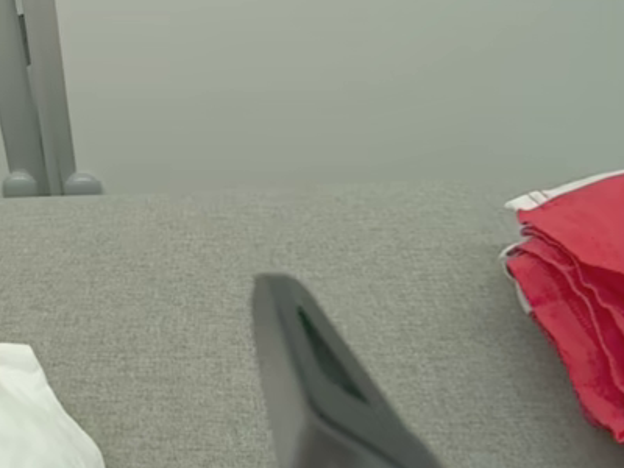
**Question:** Is the spot at pixel <382, 33> in excess of 20 in from the lens? Reply YES or NO.
**Answer:** YES

**Question:** Is the spot at pixel <436, 297> in excess of 7 in from the lens? Reply YES or NO.
**Answer:** YES

**Question:** Is the spot at pixel <515, 361> in excess of 6.1 in from the lens? Reply YES or NO.
**Answer:** YES

**Question:** Is the spot at pixel <375, 245> in excess of 8 in from the lens? Reply YES or NO.
**Answer:** YES

